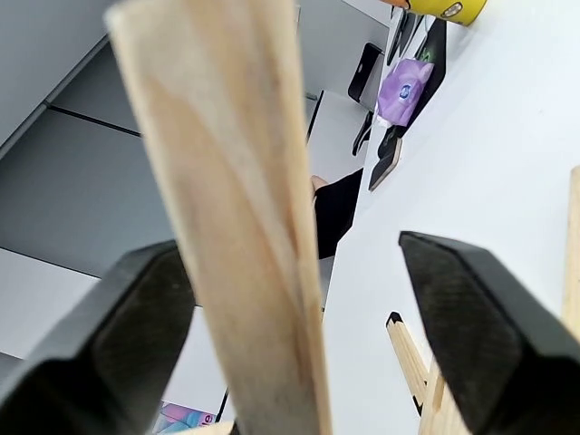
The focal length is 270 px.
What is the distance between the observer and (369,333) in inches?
16.68

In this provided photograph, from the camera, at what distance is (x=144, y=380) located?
2.51 inches

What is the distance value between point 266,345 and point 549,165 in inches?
10.05

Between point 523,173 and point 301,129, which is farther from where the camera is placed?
point 523,173

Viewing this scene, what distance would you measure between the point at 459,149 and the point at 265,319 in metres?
0.371

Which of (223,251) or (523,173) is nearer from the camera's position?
(223,251)

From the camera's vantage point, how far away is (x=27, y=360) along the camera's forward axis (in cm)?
4.7

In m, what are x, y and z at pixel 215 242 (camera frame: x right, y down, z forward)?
(-0.019, 0.003, 0.066)

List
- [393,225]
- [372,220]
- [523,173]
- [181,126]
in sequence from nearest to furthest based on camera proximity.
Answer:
[181,126] < [523,173] < [393,225] < [372,220]

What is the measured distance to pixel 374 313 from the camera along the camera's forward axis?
429mm

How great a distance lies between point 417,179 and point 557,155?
23.9cm

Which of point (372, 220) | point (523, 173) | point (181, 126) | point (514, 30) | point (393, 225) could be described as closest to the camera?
point (181, 126)

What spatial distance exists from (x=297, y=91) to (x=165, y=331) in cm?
6.8

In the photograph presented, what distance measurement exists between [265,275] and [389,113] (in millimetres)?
609

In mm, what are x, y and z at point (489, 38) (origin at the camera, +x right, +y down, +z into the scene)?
(257, -253, 359)

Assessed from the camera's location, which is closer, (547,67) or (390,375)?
(547,67)

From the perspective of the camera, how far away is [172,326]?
0.074m

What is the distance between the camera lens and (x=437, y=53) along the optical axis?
537mm

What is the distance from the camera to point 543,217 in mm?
199

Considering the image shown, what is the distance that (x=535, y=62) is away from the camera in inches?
10.18

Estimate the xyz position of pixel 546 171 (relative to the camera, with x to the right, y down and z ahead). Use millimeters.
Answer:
(192, -45, 209)

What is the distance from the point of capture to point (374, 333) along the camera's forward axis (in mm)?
405

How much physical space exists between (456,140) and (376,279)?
0.238 metres
